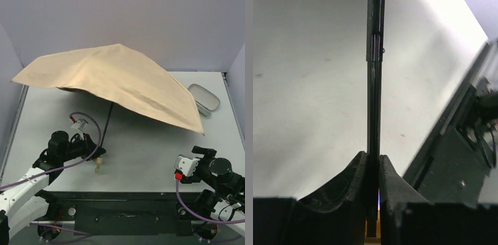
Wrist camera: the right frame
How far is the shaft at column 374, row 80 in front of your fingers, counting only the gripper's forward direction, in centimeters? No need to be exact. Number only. 1
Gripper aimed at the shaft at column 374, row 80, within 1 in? no
